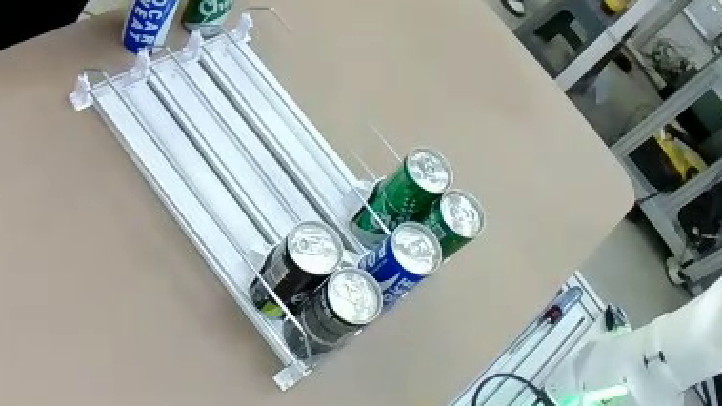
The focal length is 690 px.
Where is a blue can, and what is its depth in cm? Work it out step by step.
Pixel: (408, 254)
Endpoints: (378, 279), (433, 235)
Span in pixels = √((433 - 378)² + (279 - 235)²) = 70 px
True span ≈ 6.4 cm
Depth = focal length × true span / span in pixels = 690 × 6.4 / 70 = 63.1 cm
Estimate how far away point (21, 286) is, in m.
0.594
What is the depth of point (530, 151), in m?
0.956
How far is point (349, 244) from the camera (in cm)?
75.1
